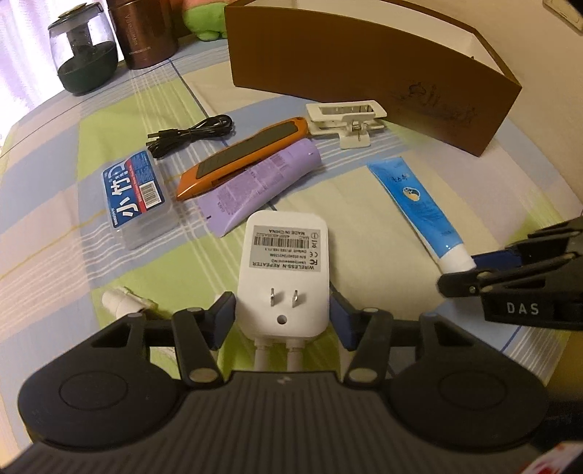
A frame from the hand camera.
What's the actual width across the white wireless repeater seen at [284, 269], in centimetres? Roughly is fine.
5 cm.
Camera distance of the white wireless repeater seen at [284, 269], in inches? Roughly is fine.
6 in.
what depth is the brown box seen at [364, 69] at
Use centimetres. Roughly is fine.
25 cm.
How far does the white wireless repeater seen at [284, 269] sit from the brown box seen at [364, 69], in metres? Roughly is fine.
0.23 m.
